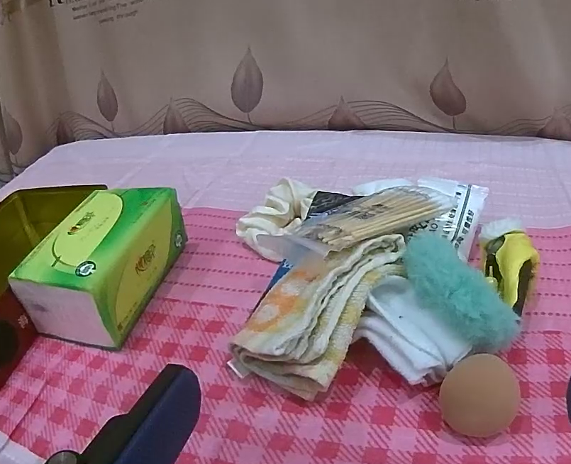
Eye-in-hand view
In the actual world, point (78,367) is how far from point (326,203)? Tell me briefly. Roughly 0.244 m.
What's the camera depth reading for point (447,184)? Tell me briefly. The depth is 0.342 m.
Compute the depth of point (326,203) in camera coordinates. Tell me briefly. 0.377 m from the camera.
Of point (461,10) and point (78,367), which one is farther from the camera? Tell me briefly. It would be point (461,10).
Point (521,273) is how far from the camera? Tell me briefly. Estimated at 0.244 m.
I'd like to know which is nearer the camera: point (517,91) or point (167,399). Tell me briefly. Point (167,399) is in front.
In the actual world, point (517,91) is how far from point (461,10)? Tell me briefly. Just about 0.124 m.
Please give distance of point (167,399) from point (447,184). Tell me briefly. Best guess: 0.306 m.
